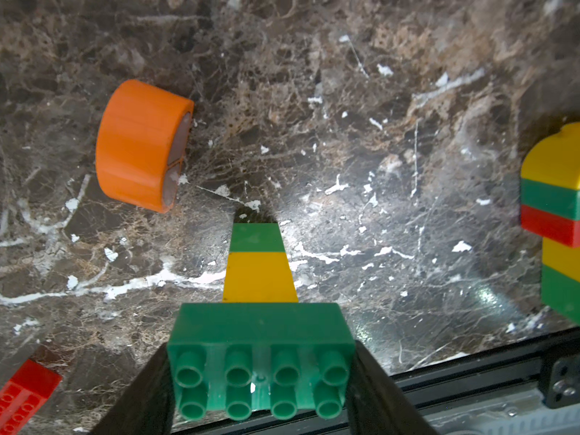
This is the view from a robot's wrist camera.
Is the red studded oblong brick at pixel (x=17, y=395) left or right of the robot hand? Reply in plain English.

Pretty sure it's left.

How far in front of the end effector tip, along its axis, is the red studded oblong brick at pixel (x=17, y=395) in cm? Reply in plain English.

The red studded oblong brick at pixel (x=17, y=395): 4.9cm.

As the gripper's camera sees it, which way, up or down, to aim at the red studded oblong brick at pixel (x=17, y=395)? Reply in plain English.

Should be down.

